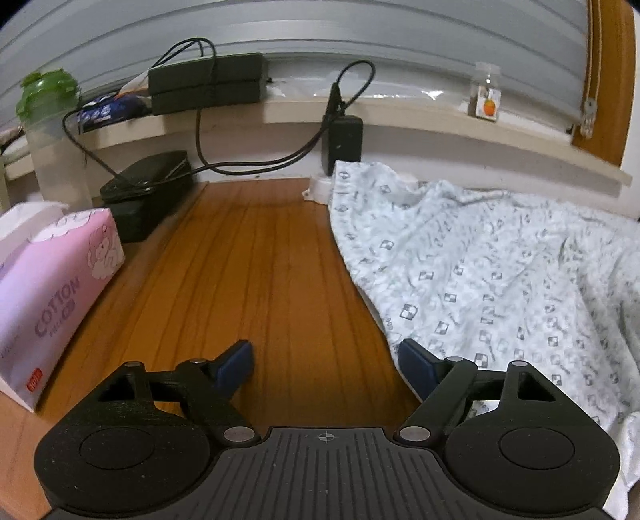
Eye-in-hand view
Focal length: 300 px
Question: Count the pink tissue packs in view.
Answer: There is one pink tissue pack.

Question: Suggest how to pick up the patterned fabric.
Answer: Pinch a raised fold and lift gently.

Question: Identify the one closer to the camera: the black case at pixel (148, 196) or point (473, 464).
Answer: That's point (473, 464).

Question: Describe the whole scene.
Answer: A wooden surface sits beneath a pale ledge and a grey blind, with a pink tissue pack on the left and a crumpled white patterned cloth on the right. Black boxes and cables run along the back, with a green-lidded container and a small clear bottle also near the ledge. The black gripper fills the bottom of the view.

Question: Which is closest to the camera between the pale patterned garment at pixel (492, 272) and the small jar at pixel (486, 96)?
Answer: The pale patterned garment is the nearer one.

